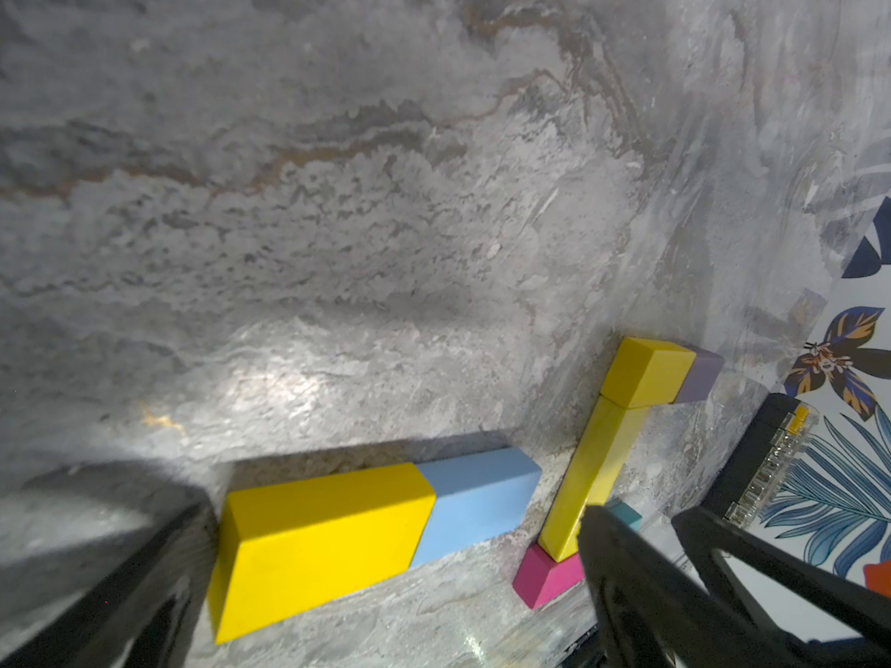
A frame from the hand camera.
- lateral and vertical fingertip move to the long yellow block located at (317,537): 0.020 meters left, 0.005 meters down.
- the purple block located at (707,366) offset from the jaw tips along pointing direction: 0.134 meters.
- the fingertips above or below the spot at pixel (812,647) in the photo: Above.
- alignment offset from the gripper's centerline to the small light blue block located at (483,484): 0.030 meters right, 0.024 meters down.
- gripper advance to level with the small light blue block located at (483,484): 0.033 meters.
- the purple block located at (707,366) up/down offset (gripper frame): 0.046 meters down.
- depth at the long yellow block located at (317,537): 0.099 meters.
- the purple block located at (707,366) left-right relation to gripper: Right.
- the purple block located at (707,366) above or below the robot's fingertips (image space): Above.
